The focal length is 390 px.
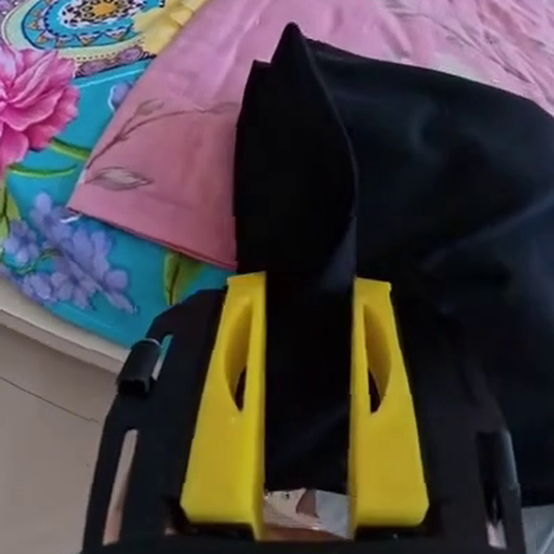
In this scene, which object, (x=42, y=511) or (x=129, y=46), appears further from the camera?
(x=42, y=511)

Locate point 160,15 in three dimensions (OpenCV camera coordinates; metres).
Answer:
(-0.094, -0.199, 0.256)

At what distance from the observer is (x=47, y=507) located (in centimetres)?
60.2

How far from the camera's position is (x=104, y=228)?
0.637 feet

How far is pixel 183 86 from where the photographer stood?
213 mm

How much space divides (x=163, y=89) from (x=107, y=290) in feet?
0.39

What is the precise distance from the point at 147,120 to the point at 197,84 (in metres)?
0.04

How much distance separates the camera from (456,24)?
0.32 meters

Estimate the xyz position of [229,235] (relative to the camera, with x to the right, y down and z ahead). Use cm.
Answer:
(-2.5, -2.2, 20.2)

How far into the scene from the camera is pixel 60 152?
0.20m

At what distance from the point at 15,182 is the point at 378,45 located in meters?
0.26

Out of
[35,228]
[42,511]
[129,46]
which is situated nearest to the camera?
[35,228]

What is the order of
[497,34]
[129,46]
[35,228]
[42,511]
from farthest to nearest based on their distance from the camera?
[42,511] > [497,34] > [129,46] > [35,228]

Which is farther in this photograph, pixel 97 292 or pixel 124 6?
pixel 124 6

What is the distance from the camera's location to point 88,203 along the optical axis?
0.19 m

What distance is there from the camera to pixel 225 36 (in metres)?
0.24

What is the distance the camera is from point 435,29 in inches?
11.50

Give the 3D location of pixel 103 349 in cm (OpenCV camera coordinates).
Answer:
(-11.0, 4.5, 23.3)

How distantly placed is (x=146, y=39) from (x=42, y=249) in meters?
0.16

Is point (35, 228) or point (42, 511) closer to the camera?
point (35, 228)

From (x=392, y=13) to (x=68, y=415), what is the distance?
806mm

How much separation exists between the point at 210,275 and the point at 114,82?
13.7 centimetres

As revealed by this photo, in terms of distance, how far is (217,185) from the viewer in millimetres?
198
